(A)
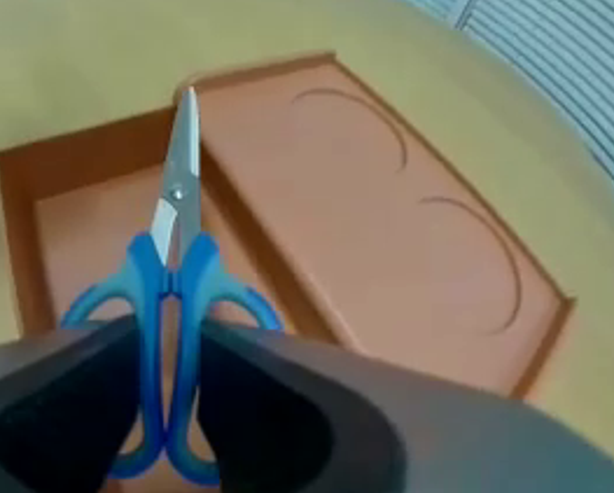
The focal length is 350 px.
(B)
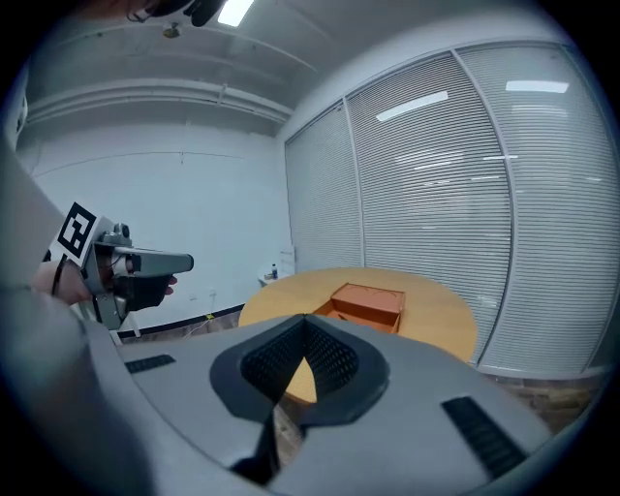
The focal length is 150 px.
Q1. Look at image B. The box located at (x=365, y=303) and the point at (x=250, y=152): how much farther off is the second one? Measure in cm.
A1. about 138.1 centimetres

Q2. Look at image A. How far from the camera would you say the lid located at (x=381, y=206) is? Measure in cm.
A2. about 20.6 centimetres

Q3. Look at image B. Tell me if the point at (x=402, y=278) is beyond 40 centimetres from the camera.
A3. yes

